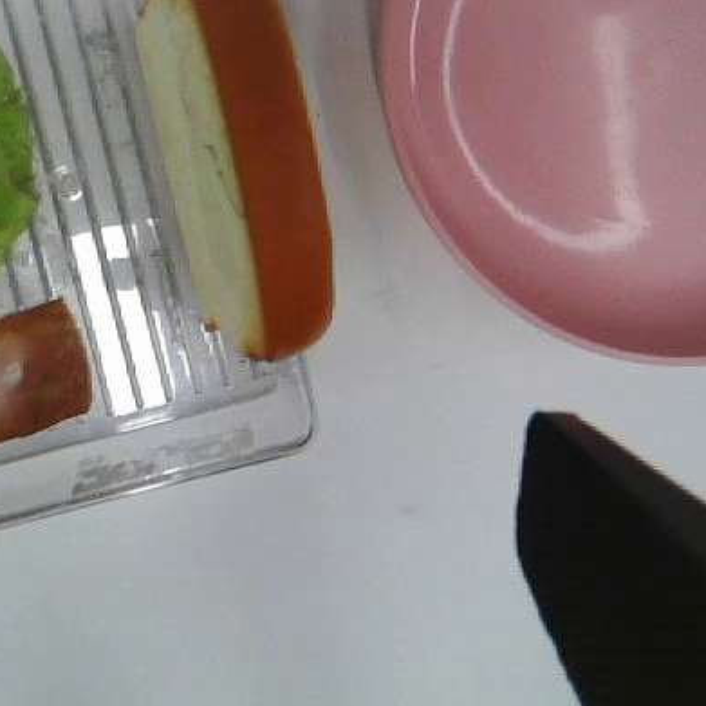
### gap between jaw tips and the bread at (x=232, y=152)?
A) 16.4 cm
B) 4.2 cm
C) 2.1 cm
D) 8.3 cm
D)

